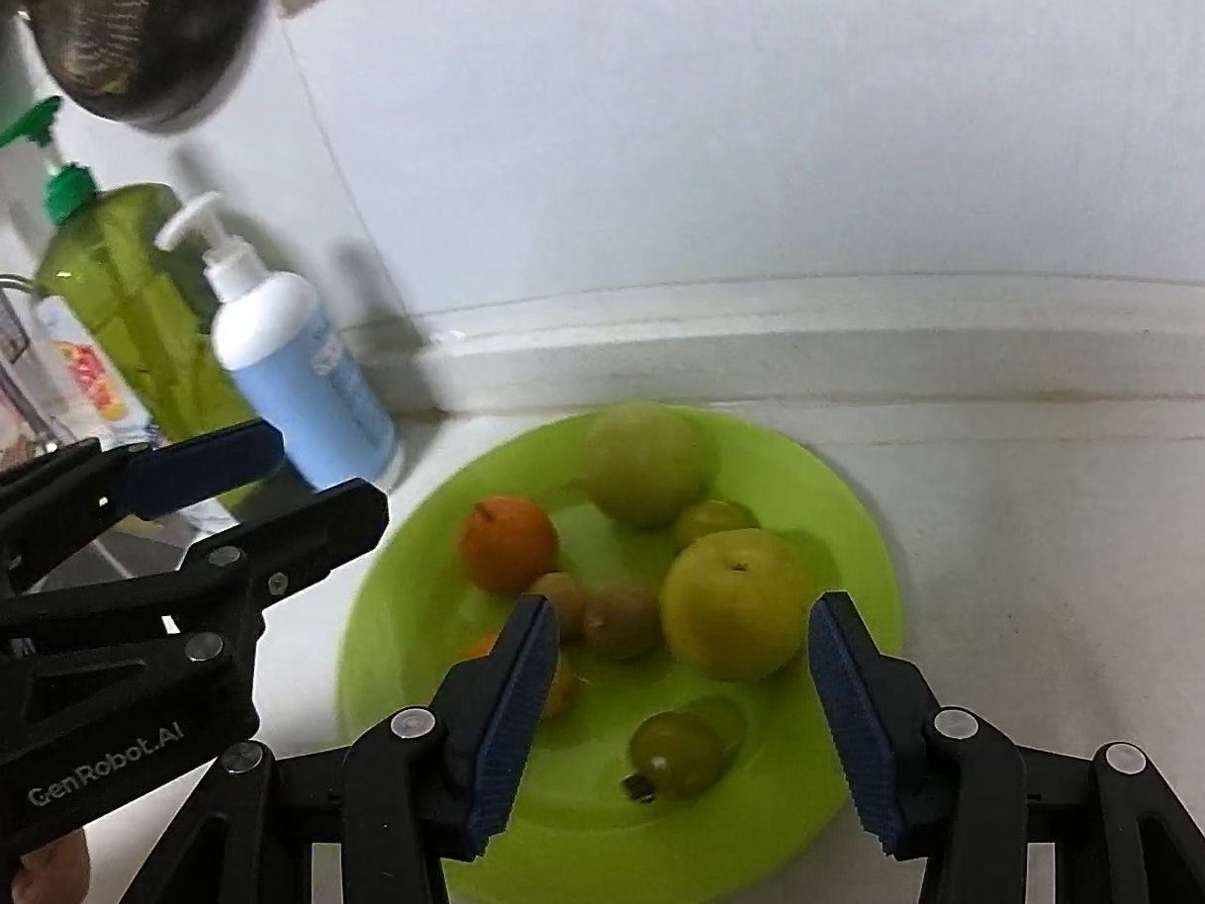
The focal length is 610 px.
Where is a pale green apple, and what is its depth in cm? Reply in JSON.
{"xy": [642, 460], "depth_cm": 23.4}
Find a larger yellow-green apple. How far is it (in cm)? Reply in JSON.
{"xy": [731, 603], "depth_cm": 17.7}
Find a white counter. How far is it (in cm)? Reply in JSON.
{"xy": [1119, 603], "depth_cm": 19.0}
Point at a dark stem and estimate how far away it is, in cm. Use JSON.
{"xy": [639, 789], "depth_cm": 16.4}
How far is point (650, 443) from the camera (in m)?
0.23
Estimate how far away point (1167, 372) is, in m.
0.24
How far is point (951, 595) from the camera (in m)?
0.21
